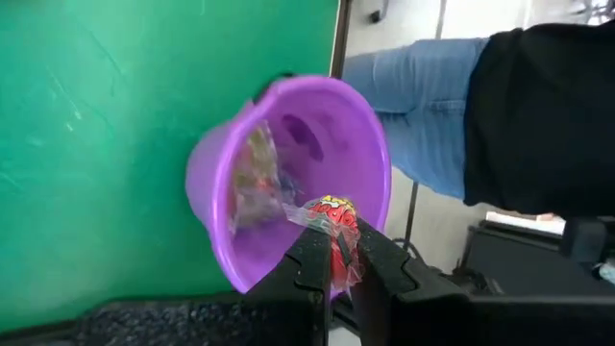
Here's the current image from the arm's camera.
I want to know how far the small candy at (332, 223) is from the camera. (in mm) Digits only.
95
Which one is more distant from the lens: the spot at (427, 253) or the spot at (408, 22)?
spot at (427, 253)
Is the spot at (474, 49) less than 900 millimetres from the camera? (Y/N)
Y
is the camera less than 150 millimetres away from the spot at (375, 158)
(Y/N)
N
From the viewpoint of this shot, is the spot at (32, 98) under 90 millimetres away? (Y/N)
N
